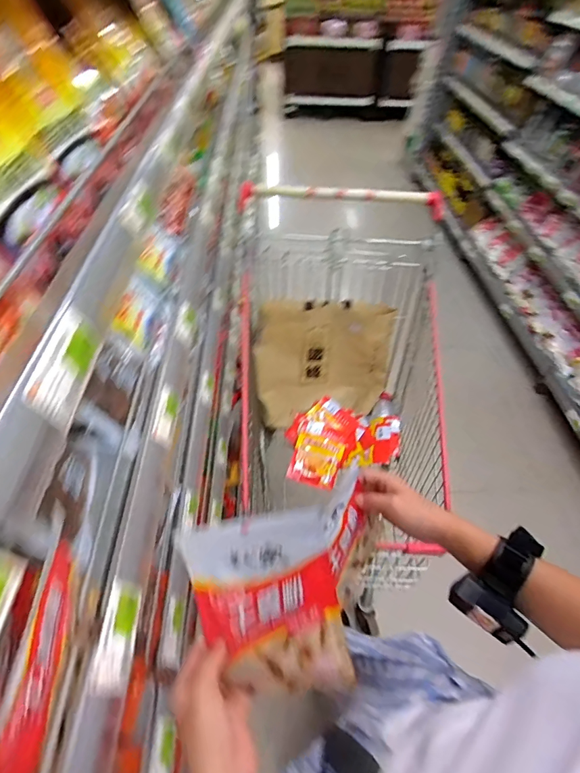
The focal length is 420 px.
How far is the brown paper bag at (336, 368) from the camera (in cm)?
114.8
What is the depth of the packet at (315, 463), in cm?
112.7
